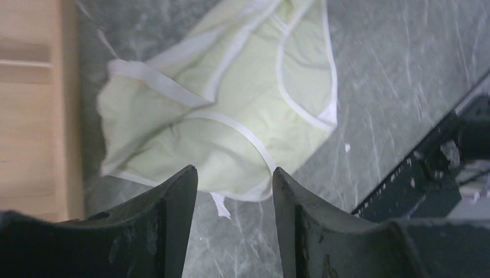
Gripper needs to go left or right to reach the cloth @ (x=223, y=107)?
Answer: Left
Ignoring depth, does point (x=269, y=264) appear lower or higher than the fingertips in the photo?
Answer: Lower
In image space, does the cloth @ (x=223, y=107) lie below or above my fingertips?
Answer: Above
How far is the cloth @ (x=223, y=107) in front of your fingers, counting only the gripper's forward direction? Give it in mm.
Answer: ~109 mm
